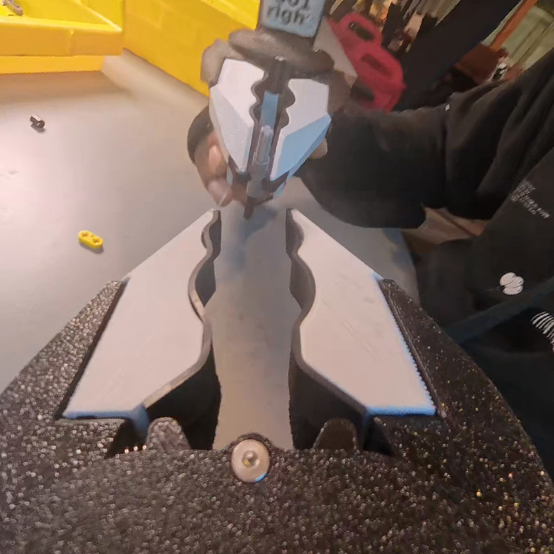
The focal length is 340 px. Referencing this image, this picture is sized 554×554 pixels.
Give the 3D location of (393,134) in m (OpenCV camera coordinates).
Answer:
(0.121, -0.151, 0.344)

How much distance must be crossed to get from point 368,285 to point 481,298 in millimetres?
201

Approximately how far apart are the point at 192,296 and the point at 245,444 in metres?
0.042

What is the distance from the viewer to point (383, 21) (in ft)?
13.415

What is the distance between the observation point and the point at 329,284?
0.314ft

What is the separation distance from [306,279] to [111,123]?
299 millimetres

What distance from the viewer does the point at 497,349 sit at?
21.8 centimetres

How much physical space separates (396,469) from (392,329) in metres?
0.035

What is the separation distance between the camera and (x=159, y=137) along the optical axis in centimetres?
32.2

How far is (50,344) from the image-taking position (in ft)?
0.252

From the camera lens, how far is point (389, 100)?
0.959m

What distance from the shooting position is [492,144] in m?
0.333

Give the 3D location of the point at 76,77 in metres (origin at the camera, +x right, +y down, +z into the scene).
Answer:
(-0.213, -0.214, 0.327)

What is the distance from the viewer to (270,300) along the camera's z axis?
247 mm

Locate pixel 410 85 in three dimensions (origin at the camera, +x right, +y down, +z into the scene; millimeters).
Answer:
(426, -619, 1041)

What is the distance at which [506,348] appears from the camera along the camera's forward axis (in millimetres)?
216

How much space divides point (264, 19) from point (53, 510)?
274mm
